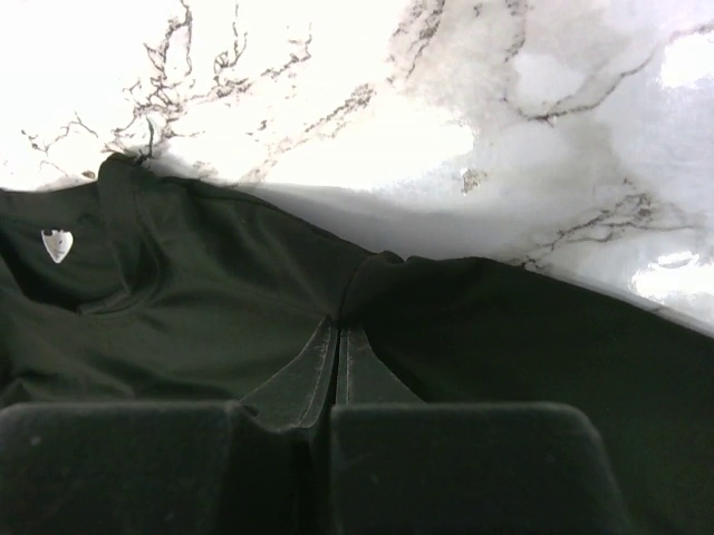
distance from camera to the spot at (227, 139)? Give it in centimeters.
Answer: 18.7
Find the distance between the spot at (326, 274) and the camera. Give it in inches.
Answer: 6.0
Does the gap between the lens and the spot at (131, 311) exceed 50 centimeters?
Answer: No
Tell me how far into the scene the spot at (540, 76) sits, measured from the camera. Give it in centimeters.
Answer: 12.8
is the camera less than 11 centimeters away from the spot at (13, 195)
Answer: No
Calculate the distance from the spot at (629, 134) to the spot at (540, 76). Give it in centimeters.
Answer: 3.0
